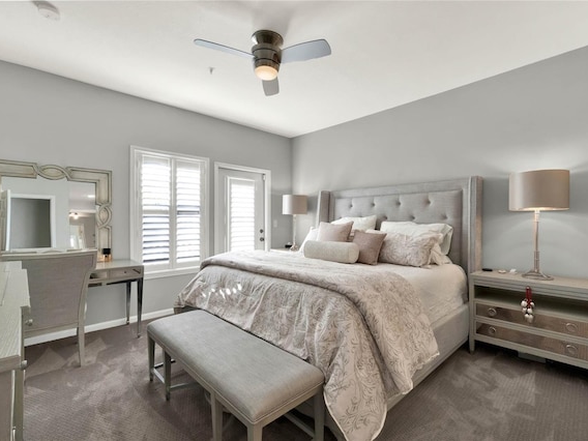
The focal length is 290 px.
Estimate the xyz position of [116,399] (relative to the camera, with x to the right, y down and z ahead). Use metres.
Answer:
(-1.23, 1.24, 2.06)

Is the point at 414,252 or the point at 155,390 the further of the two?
the point at 414,252

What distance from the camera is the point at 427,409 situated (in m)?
1.88

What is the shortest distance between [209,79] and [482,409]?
3.65m

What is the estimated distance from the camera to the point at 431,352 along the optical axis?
1918 mm

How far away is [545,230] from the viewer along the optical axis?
8.46ft

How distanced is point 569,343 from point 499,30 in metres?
2.46

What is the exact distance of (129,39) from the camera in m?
2.43

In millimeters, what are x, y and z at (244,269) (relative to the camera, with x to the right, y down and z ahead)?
(-395, 399, 2374)

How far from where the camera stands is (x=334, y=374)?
1.46 meters

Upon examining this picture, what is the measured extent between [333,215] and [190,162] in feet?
7.10

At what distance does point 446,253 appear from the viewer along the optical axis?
120 inches

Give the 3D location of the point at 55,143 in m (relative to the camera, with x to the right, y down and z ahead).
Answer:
(-2.47, -0.80, 3.11)

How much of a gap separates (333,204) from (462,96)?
2080 millimetres

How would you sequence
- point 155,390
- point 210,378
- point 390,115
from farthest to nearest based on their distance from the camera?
point 390,115
point 155,390
point 210,378

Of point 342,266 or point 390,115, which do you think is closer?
point 342,266

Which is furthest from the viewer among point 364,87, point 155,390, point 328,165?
point 328,165

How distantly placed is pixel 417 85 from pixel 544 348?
8.92 ft

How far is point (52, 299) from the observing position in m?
2.44

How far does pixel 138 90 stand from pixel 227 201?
5.82ft

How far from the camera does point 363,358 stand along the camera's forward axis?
1.53 meters

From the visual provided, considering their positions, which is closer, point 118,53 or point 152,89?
point 118,53

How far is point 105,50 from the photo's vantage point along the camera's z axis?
2595 millimetres
